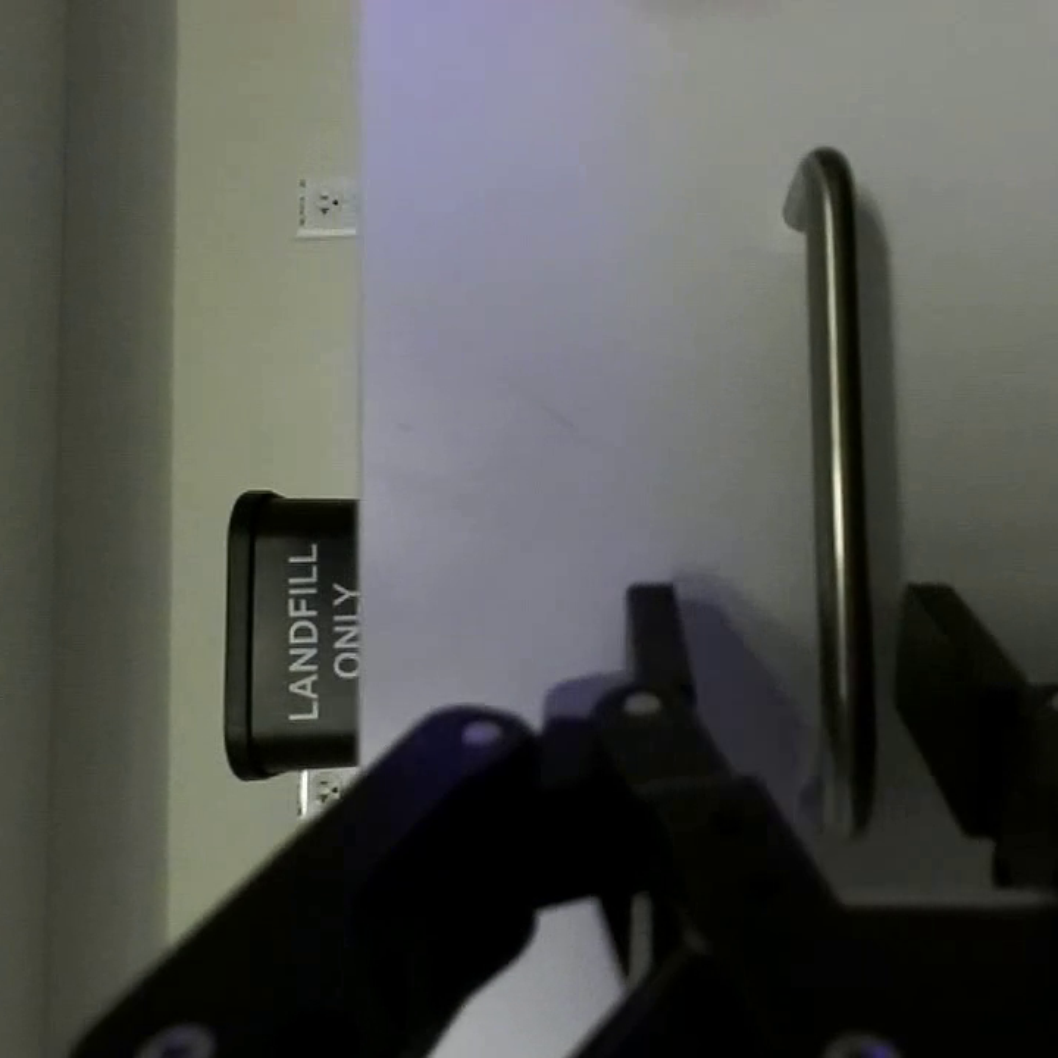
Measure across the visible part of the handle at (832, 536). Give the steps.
Physical span ≈ 10.5 cm
Edge pixels: (816, 150), (845, 833)
Apparent span = √((845 - 816)² + (833 - 150)²) = 684 px
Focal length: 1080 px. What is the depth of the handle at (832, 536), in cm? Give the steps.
Distance from the camera = focal length · physical span / apparent span = 1080 · 10.5 / 684 = 16.6 cm
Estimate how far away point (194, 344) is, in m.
1.11
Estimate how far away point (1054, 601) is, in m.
0.17
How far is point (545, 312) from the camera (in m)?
0.18
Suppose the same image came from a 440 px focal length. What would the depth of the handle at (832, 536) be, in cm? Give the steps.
Distance from the camera = focal length · physical span / apparent span = 440 · 10.5 / 684 = 6.8 cm
